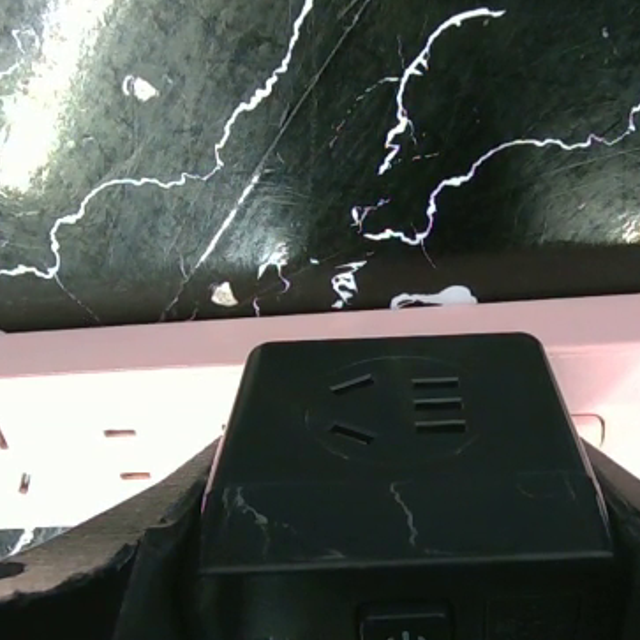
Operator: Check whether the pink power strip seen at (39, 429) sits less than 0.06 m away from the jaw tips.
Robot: no
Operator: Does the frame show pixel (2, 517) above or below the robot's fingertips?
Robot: In the frame, pixel (2, 517) is below the robot's fingertips.
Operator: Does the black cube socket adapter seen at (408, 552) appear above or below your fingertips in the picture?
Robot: In the picture, the black cube socket adapter seen at (408, 552) is below the fingertips.
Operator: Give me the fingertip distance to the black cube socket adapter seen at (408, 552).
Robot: 6.0 cm, roughly.
